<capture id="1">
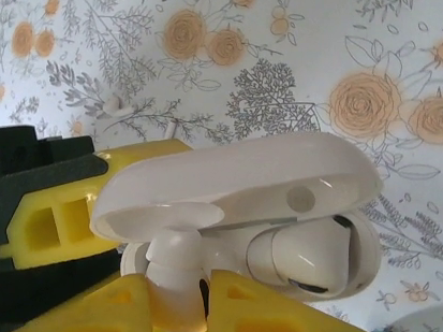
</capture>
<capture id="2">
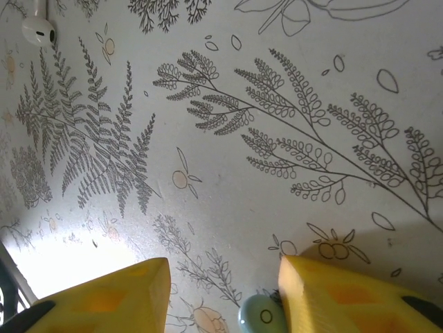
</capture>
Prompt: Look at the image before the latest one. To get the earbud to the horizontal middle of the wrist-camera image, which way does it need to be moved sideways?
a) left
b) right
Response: a) left

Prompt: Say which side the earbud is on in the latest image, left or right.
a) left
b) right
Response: a) left

